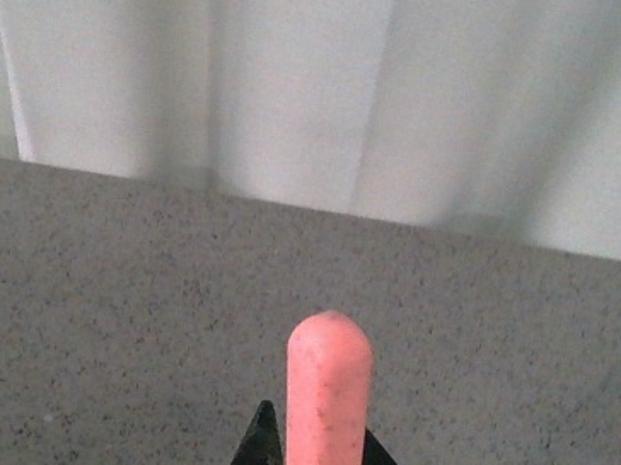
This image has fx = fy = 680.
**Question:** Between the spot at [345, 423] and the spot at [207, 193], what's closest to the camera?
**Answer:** the spot at [345, 423]

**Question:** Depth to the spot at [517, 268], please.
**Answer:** 41.9 cm

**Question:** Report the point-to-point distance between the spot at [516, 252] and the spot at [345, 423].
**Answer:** 37.6 cm

